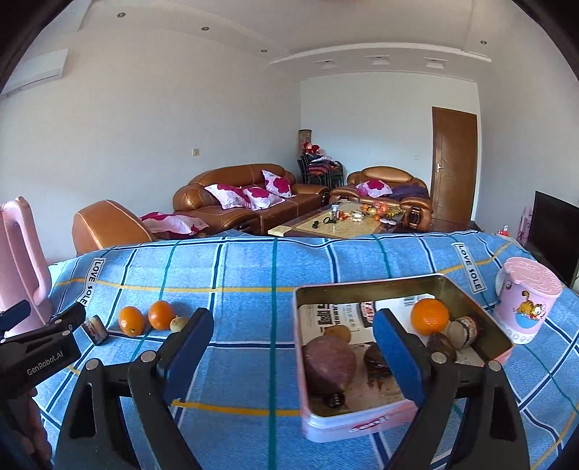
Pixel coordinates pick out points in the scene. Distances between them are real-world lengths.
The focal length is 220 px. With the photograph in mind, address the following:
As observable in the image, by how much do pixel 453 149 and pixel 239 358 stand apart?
4372mm

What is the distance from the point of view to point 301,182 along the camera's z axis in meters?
4.006

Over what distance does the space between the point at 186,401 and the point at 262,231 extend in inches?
79.52

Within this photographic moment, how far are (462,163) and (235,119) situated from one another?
3842 mm

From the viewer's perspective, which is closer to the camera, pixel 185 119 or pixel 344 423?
pixel 344 423

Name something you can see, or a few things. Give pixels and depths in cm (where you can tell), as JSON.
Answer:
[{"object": "large reddish-brown tuber", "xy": [329, 363], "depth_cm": 14.0}, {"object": "pink tin", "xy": [362, 428], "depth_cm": 10.9}, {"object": "blue checked tablecloth", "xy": [253, 282], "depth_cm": 27.6}, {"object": "small green-brown fruit", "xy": [338, 332]}]

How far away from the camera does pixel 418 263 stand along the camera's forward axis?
0.291 metres

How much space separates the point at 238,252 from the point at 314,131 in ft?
14.473

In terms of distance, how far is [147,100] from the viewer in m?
1.573

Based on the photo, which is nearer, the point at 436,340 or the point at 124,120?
the point at 436,340

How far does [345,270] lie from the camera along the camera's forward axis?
28.3cm

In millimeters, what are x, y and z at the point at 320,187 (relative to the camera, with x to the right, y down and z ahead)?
(442, -968, 3396)

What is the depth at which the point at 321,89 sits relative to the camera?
3595 mm

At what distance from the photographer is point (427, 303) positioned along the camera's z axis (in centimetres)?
20.9

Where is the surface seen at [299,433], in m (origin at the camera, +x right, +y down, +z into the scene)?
(0.006, 0.139, 0.124)

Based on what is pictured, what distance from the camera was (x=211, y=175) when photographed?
7.855ft

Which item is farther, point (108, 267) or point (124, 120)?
point (124, 120)

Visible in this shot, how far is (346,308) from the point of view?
25.0 cm
